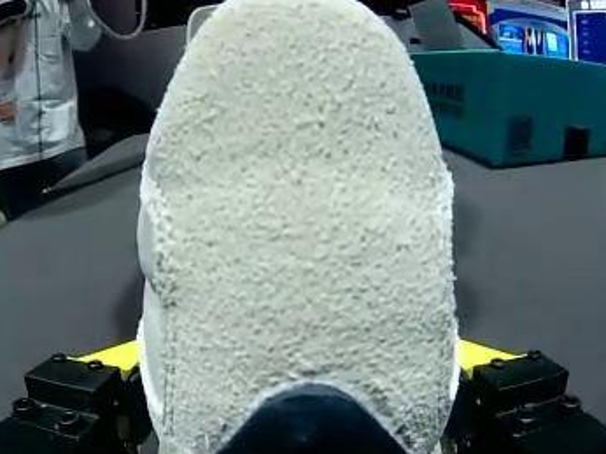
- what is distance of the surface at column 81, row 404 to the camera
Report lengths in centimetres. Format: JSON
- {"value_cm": 6.1}
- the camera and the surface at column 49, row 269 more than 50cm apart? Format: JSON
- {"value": false}
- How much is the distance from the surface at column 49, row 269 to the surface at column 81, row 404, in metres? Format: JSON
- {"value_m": 0.251}
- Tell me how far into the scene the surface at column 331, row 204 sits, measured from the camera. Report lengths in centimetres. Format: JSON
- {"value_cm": 6.2}
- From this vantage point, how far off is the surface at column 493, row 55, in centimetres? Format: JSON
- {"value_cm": 35.4}
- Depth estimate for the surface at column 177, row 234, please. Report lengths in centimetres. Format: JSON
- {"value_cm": 6.3}
